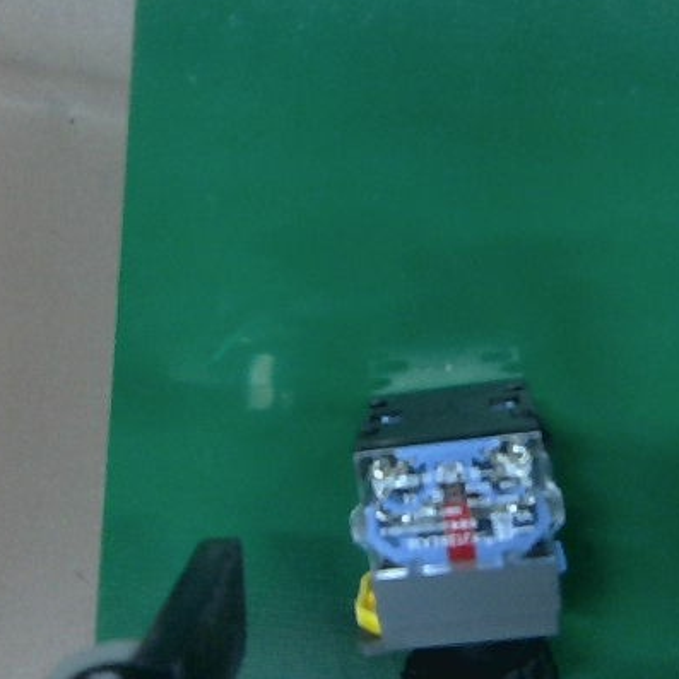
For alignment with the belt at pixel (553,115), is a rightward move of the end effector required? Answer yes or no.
yes

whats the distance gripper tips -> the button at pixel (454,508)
2.4 centimetres

